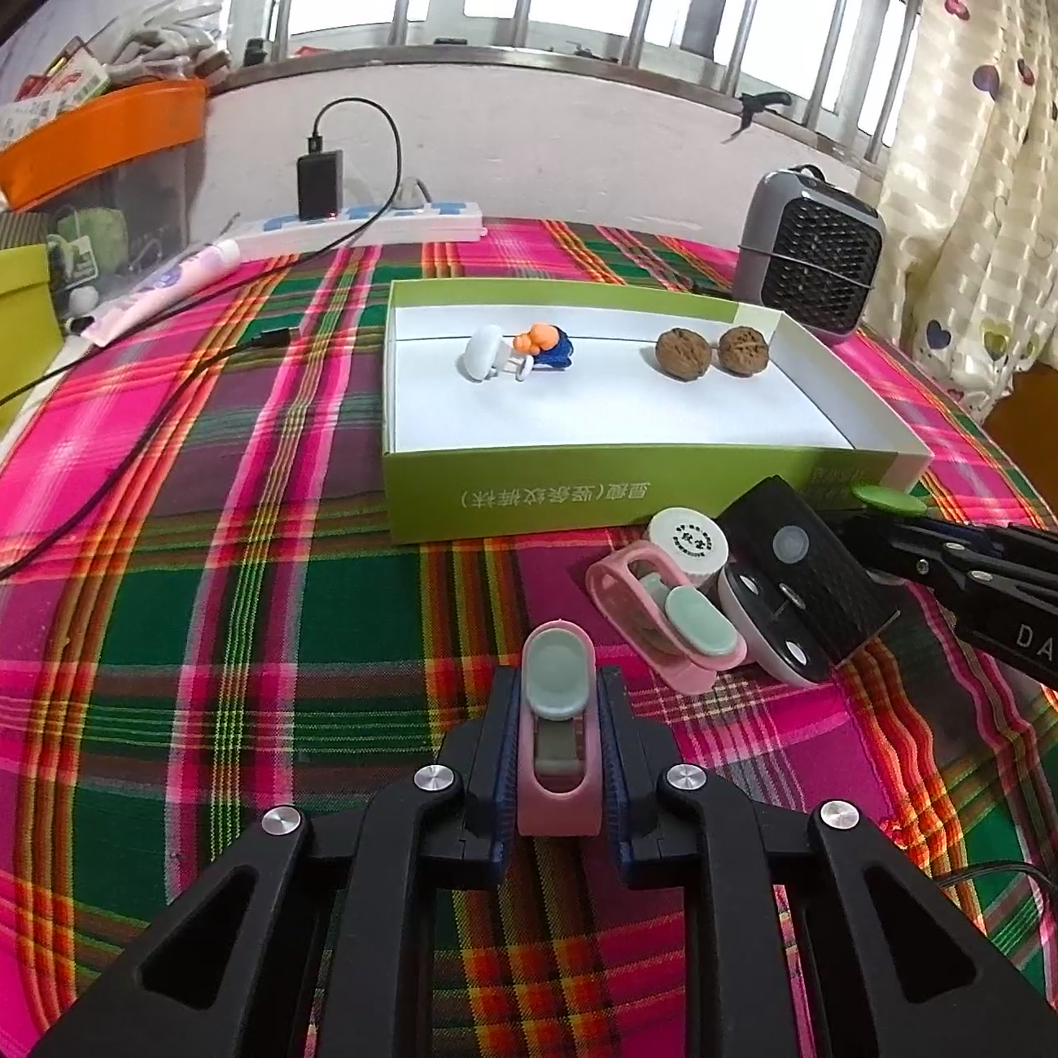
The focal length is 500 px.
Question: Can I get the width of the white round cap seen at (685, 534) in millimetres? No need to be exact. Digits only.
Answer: 26

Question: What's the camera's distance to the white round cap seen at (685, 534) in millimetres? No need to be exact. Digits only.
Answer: 151

